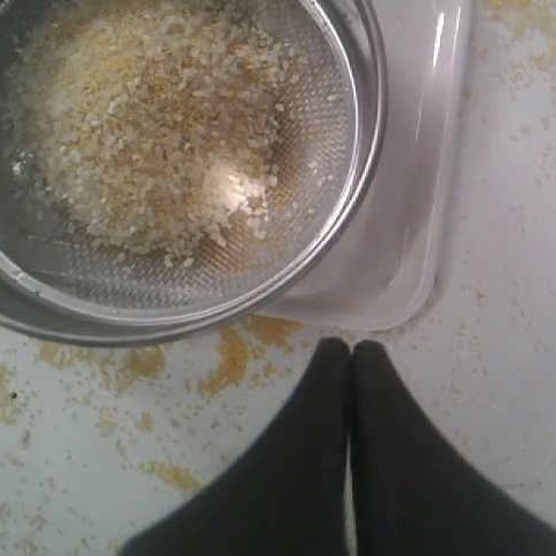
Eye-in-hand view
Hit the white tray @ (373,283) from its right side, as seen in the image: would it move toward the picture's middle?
yes
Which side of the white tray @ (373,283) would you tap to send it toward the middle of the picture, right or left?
right
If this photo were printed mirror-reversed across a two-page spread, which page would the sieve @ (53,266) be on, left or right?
right
